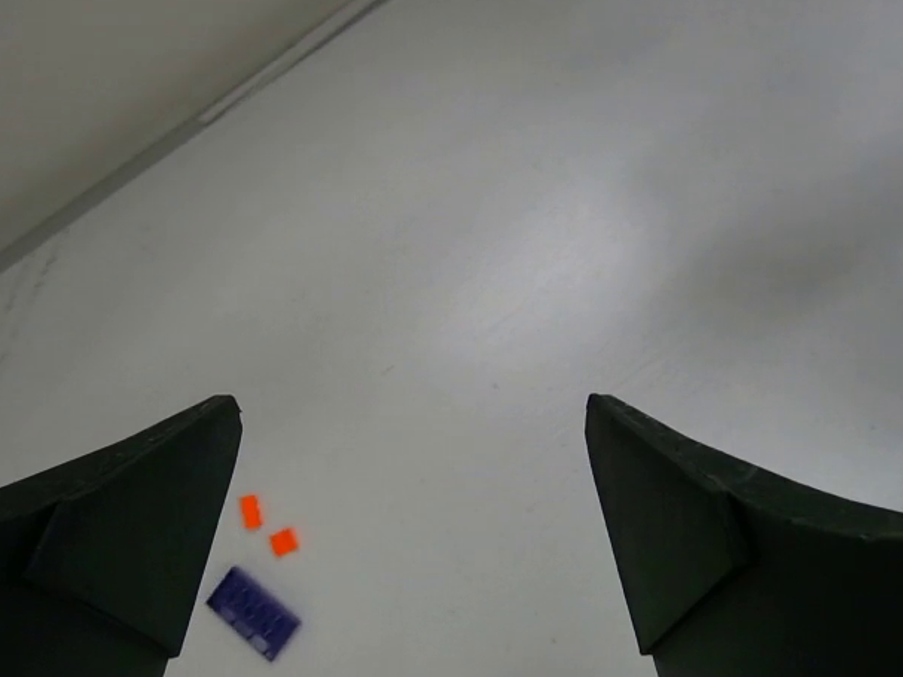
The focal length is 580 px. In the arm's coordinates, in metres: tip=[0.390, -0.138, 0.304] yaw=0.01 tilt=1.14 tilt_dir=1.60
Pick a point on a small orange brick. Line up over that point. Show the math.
Small orange brick: at (283, 542)
Where the gripper would land: (445, 460)
Offset right in the image ≈ -0.121 m
Offset up in the image ≈ -0.058 m
Image right, in the arm's axes = (cos(yaw), sin(yaw)) = (cos(0.01), sin(0.01)) = (1.000, 0.010)
Image up, in the arm's axes = (-sin(yaw), cos(yaw)) = (-0.010, 1.000)
Move = offset right * image right + offset up * image up = -0.121 * (1.000, 0.010) + (-0.058) * (-0.010, 1.000) = (-0.120, -0.059) m
Target = tip + move = (0.390, -0.138) + (-0.120, -0.059) = (0.270, -0.197) m
Length of the move = sqrt((-0.120)^2 + (-0.059)^2) = 0.134 m
Lined up to begin with (within 0.02 m)? 0.134 >= 0.02, so no
